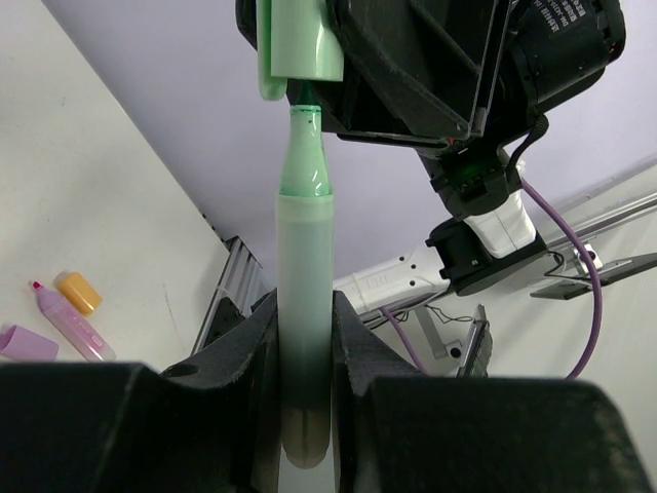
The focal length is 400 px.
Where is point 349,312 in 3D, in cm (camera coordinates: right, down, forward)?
(0.6, 1.8, 11.6)

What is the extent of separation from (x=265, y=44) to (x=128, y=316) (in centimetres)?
44.4

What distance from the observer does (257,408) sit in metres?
0.07

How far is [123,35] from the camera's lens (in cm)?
63.8

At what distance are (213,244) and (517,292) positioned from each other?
767mm

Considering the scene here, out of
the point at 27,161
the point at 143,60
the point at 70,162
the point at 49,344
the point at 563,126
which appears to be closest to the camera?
the point at 49,344

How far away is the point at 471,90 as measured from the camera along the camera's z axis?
0.14 m

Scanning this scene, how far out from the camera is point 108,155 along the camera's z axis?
0.55m

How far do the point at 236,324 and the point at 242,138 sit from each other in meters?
0.33

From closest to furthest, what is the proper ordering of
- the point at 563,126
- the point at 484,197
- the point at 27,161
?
the point at 484,197, the point at 27,161, the point at 563,126

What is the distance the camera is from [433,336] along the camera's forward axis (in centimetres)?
93.0

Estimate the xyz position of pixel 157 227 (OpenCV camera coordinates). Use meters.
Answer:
(-0.249, -0.032, 0.589)

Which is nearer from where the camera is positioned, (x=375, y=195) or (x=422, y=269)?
(x=422, y=269)

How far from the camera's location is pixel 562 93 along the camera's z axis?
24.6 cm

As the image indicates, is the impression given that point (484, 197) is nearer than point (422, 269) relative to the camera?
Yes

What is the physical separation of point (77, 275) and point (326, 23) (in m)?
0.41

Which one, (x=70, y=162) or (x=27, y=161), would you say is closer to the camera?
(x=27, y=161)

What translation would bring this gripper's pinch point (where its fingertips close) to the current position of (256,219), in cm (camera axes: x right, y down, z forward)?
(-13.6, -7.7, 65.5)

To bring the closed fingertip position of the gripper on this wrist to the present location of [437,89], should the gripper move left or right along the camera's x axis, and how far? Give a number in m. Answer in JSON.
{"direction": "right", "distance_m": 0.044}

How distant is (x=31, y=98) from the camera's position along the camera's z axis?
46.3 cm

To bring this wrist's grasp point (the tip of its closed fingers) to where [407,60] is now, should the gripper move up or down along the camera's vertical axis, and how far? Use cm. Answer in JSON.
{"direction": "up", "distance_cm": 7.3}

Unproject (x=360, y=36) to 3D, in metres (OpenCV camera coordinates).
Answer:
(0.008, -0.049, 0.092)

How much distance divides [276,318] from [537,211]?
86.7cm

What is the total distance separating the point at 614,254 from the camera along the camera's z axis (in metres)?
0.94

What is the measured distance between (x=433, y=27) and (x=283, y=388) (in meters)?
0.12

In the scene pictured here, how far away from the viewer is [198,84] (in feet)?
2.23

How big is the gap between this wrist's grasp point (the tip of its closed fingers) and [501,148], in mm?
195
